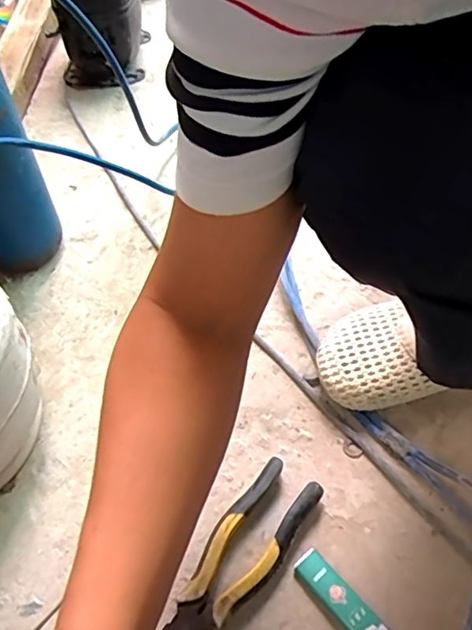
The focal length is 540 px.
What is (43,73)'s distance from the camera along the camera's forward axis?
95.7 centimetres

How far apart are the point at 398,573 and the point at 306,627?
8.5cm

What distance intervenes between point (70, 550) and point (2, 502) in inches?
3.11

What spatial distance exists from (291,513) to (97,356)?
0.853 ft

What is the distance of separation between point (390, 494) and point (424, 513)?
0.031 m

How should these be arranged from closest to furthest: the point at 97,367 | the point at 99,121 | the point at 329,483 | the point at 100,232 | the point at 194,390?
the point at 194,390 → the point at 329,483 → the point at 97,367 → the point at 100,232 → the point at 99,121

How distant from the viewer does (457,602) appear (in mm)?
435

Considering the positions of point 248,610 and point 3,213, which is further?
point 3,213

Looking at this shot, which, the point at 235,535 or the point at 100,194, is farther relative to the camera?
the point at 100,194

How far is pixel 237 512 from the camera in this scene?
45.6cm

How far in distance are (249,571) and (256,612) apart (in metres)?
0.030

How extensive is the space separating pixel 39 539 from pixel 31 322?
246 mm

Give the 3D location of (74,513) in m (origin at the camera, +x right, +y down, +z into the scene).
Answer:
(-0.142, 0.174, 0.476)

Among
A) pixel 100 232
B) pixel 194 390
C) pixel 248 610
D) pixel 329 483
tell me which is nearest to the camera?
pixel 194 390

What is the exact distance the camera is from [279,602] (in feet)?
1.423

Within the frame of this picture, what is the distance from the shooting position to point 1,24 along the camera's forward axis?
99.8cm

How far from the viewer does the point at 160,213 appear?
726 millimetres

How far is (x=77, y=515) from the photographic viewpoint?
476 mm

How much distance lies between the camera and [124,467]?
0.987 feet

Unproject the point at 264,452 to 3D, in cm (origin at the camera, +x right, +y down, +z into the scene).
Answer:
(2.5, 12.8, 51.0)

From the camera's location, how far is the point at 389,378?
0.507 m

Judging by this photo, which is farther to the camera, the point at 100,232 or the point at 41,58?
the point at 41,58

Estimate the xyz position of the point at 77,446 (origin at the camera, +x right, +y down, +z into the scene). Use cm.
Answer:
(-15.2, 12.5, 51.5)
